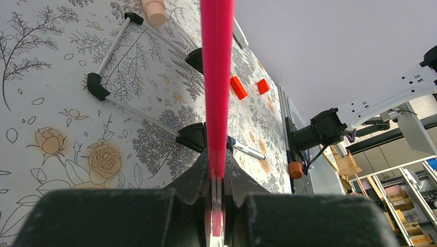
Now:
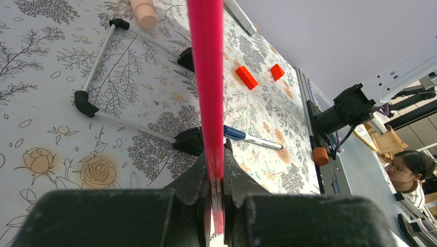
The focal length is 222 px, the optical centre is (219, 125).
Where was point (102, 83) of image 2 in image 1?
[111, 71]
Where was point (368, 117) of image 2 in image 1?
[338, 139]
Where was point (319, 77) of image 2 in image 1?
[297, 97]
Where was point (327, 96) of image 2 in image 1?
[302, 116]
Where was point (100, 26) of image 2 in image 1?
[111, 15]
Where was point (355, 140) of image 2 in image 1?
[322, 159]
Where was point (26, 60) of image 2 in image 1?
[41, 37]
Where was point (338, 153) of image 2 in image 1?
[309, 169]
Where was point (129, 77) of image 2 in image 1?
[136, 71]
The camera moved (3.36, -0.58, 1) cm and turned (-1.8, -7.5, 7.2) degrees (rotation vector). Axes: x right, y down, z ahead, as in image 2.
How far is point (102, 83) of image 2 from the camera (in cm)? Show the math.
Same point in image 1: (111, 71)
Lens distortion: small
Corrected for the turn = (111, 71) rotated by (1.8, 7.5, -7.2) degrees = (138, 78)
Shift in x = 138 − 102 = 36 px
Pixels from centre = 138 − 219 = -81 px
Depth = (focal length × move right − pixels from centre × move ahead) / shift = (222 × 3.36 − (-81) × 1) / 36 = (745.92 − (-81)) / 36 = 826.92 / 36 = 23.0 cm
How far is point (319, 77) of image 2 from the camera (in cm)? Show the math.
Same point in image 1: (297, 97)
Lens distortion: small
Corrected for the turn = (297, 97) rotated by (1.8, 7.5, -7.2) degrees = (327, 76)
Shift in x = 327 − 319 = 8 px, too small to triangulate
Depth ≈ 84.9 cm
